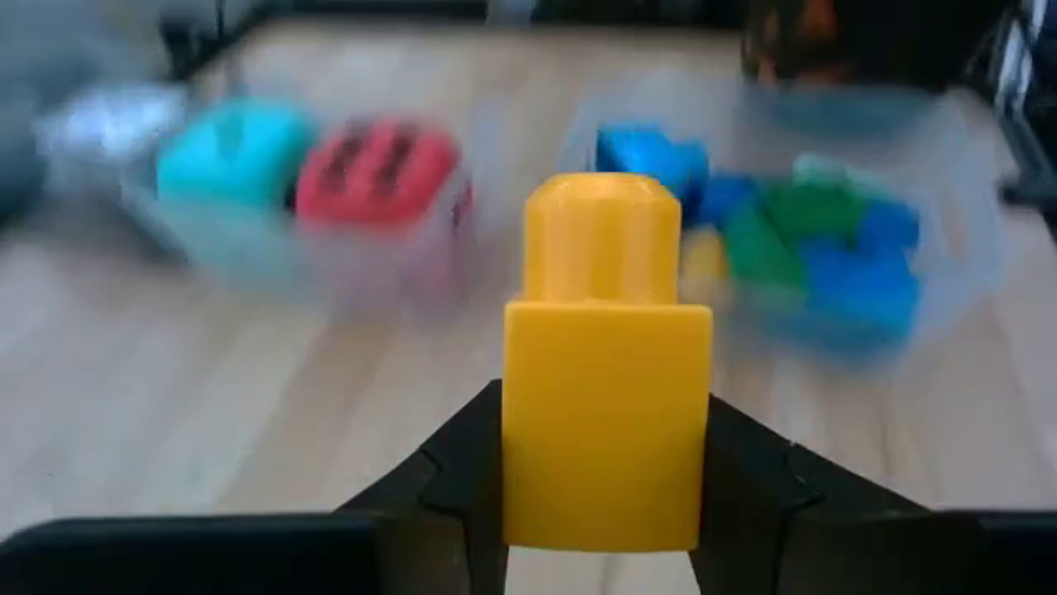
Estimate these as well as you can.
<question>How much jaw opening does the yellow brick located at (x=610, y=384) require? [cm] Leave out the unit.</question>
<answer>3.2</answer>
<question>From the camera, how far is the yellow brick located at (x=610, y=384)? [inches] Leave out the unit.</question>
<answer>3.2</answer>
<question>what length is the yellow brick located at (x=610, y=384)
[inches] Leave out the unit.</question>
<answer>2.3</answer>
